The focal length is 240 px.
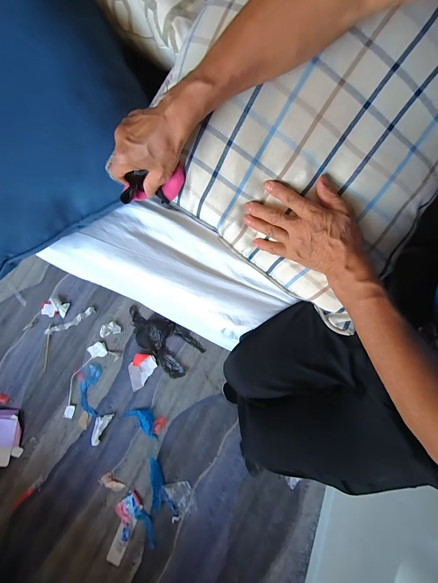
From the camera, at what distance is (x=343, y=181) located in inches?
12.73

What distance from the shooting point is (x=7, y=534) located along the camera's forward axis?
0.777m

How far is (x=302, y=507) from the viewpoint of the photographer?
0.764m

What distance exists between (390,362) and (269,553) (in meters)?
0.867

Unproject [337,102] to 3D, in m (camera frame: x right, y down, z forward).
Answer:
(0.143, -0.229, 0.296)

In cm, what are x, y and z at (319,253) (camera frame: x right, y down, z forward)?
(13.3, -5.1, 32.3)

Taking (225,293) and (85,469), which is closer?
(225,293)

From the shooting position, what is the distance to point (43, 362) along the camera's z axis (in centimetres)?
91.4

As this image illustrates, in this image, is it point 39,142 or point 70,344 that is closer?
point 39,142

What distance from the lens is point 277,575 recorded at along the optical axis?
699 millimetres

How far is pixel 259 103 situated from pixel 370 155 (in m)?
0.157

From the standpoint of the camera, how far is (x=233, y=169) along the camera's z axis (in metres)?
0.333

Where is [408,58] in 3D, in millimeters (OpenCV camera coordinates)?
(212, -262, 274)

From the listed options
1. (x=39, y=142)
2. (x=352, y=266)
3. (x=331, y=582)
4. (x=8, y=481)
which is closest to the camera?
(x=352, y=266)

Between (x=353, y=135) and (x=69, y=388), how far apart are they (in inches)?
42.61

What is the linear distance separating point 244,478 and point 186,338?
507 mm

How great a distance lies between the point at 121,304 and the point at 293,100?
0.861 meters

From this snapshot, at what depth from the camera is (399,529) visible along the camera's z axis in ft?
2.720

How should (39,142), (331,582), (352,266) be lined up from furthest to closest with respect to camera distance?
(331,582)
(39,142)
(352,266)

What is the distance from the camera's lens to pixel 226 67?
0.247 meters

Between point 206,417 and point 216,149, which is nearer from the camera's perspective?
point 216,149

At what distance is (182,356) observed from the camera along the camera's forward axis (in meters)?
0.915

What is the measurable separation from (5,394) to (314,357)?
107.2 cm
